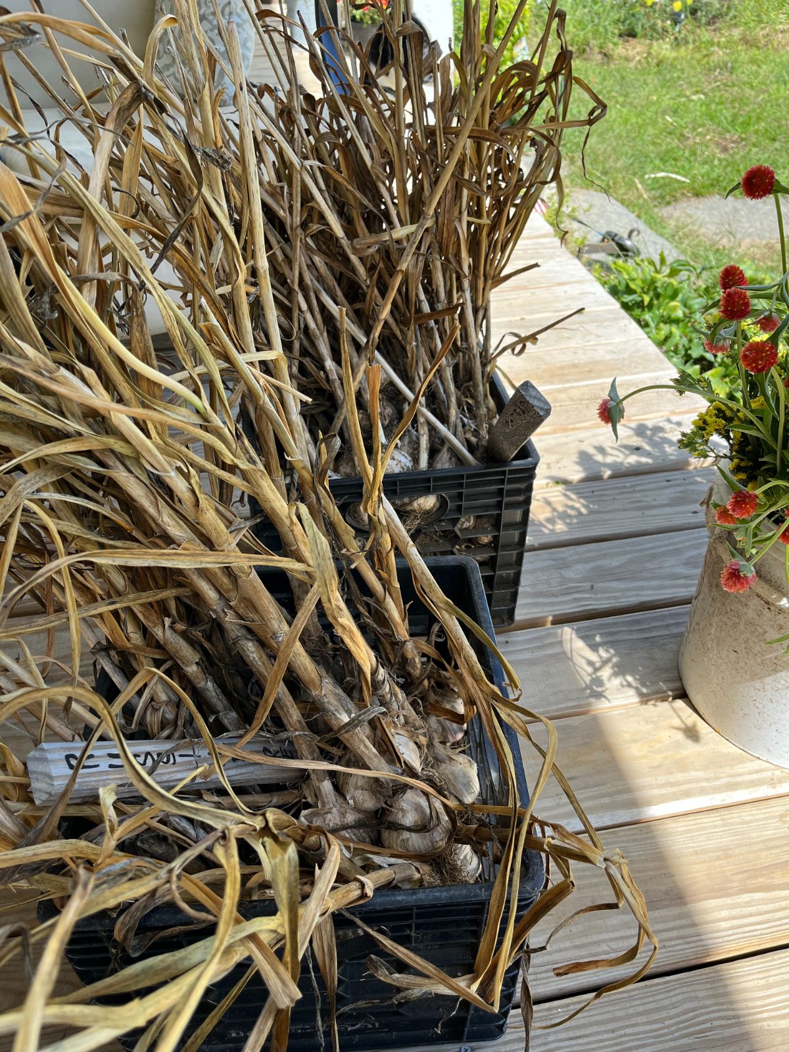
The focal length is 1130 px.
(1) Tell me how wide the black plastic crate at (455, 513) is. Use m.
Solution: 0.32 m
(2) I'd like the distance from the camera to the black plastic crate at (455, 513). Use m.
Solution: 1.29 m
